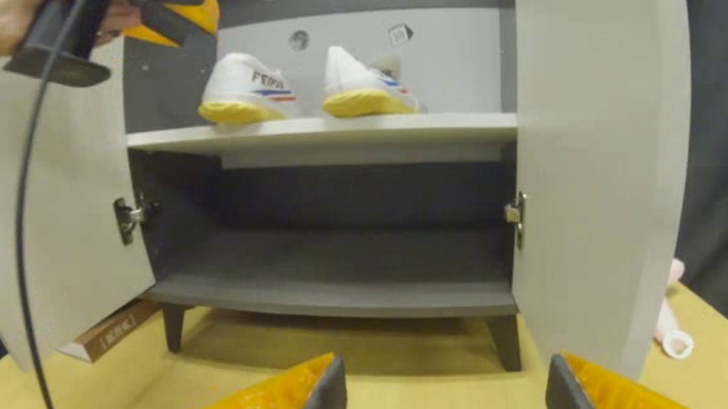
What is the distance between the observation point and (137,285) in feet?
1.490

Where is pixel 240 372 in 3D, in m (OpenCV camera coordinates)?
(-0.165, 0.235, 0.468)

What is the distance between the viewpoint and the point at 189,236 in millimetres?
599

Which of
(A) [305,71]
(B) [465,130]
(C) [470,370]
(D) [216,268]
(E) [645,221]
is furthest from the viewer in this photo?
(A) [305,71]

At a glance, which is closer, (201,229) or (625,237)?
(625,237)

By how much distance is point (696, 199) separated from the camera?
30.53 inches

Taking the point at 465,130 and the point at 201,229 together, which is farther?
the point at 201,229

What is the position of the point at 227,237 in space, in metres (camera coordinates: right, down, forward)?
(-0.220, 0.059, 0.636)

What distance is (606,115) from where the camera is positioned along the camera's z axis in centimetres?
17.7

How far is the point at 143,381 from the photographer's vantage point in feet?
1.452

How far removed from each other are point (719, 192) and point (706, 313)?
18.96 inches

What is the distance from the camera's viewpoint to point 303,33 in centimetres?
64.8

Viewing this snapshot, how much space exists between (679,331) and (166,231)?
2.429 ft

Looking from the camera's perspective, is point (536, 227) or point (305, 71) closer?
point (536, 227)

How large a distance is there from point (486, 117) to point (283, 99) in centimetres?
22.3

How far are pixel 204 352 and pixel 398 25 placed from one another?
0.633 metres

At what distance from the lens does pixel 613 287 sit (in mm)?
178

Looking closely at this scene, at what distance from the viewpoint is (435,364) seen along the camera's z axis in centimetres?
46.3

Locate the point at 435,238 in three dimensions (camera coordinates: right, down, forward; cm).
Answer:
(10.0, 5.5, 57.5)

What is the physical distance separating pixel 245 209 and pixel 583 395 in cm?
67.2

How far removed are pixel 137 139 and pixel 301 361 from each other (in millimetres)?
368

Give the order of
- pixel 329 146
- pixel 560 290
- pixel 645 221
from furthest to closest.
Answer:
pixel 329 146
pixel 560 290
pixel 645 221

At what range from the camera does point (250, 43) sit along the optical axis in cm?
66.7
